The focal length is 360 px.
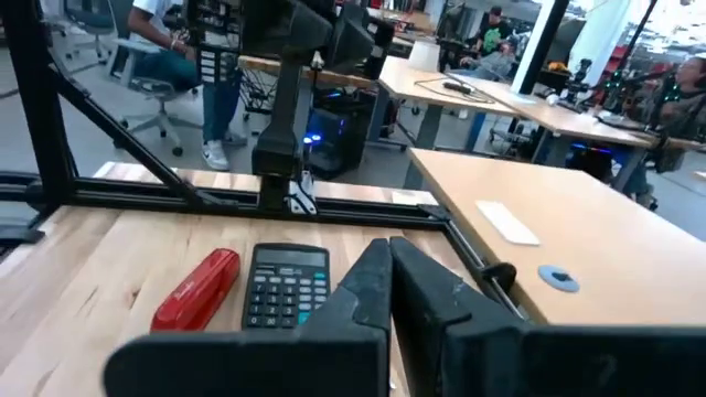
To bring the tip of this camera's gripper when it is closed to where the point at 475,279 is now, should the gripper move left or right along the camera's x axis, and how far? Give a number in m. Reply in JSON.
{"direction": "right", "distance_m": 0.211}

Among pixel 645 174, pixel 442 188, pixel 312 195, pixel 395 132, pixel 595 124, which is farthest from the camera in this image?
pixel 395 132

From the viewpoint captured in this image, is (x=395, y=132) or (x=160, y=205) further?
(x=395, y=132)

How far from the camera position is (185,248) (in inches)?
22.87

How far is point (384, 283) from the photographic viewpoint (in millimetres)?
77

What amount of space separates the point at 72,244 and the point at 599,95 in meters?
4.007

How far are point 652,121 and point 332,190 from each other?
3206 millimetres

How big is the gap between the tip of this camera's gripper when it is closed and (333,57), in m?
0.223

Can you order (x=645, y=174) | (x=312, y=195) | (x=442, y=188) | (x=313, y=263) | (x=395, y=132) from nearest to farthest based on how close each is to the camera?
1. (x=313, y=263)
2. (x=312, y=195)
3. (x=442, y=188)
4. (x=645, y=174)
5. (x=395, y=132)

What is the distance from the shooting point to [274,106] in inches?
25.04

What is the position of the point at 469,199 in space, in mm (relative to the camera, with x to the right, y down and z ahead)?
(308, 0, 949)

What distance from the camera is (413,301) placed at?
75 mm

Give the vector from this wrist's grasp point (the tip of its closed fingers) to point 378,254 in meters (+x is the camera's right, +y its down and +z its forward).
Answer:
(-0.004, -0.005, -0.018)

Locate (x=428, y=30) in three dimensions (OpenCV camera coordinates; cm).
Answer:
(97.3, -216.4, 459.5)

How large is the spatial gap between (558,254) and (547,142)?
7.850 feet

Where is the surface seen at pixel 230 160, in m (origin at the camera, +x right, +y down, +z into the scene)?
(-0.955, -0.299, 2.796)

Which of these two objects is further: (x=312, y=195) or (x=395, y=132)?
(x=395, y=132)

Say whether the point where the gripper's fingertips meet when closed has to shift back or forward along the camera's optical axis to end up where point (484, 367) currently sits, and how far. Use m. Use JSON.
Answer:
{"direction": "back", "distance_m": 0.064}

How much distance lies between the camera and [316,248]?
22.77 inches

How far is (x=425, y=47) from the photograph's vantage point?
10.092 feet

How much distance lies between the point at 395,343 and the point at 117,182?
22.93 inches

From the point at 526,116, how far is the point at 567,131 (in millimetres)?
272

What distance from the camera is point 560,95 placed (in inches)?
135.71

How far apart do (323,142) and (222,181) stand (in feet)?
7.034

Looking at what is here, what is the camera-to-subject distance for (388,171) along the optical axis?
322.0 cm

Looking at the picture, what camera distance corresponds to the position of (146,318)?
17.76 inches

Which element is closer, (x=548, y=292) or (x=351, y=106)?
(x=548, y=292)
